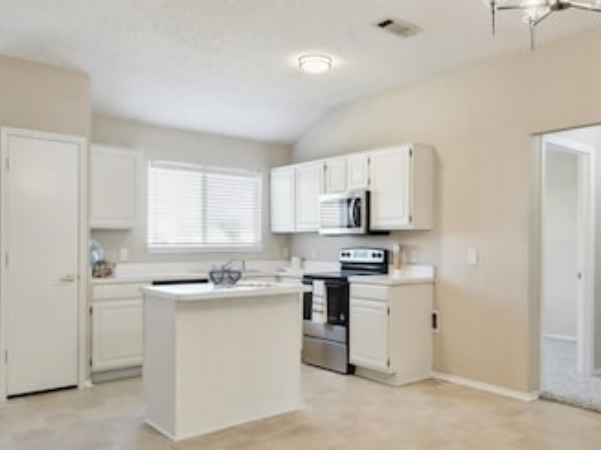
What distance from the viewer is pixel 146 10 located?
12.7 ft

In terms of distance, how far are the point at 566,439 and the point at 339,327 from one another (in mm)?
2338

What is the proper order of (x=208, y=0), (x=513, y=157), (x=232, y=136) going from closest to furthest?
1. (x=208, y=0)
2. (x=513, y=157)
3. (x=232, y=136)

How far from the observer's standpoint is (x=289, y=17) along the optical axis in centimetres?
395

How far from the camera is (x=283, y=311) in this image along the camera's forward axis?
4034mm

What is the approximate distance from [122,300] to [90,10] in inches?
99.4

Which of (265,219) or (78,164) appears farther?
(265,219)

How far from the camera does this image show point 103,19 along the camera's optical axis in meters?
4.04

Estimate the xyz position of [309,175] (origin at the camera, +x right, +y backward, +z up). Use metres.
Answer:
(0.12, -6.28, 0.54)

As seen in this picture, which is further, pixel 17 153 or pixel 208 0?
pixel 17 153

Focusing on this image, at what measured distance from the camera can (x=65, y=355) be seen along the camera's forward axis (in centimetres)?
493

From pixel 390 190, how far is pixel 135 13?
252 centimetres

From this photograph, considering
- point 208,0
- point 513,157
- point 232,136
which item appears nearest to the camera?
point 208,0

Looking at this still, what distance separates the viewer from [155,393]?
3839 mm

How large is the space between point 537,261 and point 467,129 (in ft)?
4.23

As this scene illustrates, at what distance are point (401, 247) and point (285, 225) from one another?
167 centimetres

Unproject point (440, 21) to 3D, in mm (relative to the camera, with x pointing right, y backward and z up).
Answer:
(973, -3905, 1403)

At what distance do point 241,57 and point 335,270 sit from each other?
2496mm

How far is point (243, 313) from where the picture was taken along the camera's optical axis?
12.6 ft

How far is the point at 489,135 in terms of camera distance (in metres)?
4.65

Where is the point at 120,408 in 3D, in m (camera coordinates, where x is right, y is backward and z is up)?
(-1.31, -4.32, -1.36)

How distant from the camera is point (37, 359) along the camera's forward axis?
479 centimetres
